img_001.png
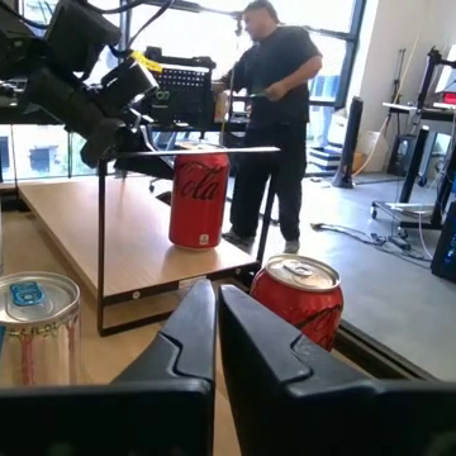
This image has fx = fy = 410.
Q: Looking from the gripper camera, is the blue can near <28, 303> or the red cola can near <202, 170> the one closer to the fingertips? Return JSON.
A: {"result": "blue can"}
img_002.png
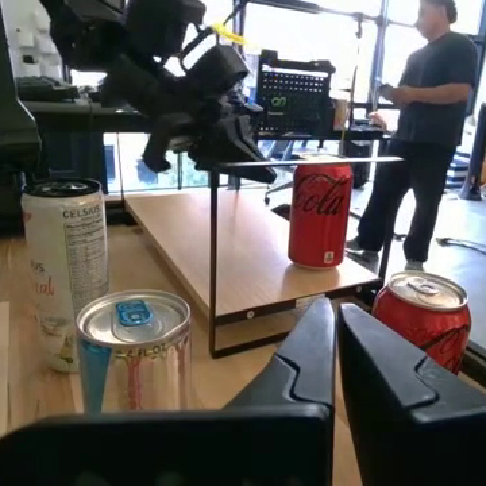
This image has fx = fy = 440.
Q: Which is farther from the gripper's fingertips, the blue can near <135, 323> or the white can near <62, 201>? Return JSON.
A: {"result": "white can"}
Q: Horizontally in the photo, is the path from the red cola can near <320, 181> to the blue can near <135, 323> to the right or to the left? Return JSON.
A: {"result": "left"}
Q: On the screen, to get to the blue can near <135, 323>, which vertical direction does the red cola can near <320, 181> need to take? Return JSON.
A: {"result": "down"}
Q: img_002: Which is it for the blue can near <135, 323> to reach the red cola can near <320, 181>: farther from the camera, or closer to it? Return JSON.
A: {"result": "farther"}
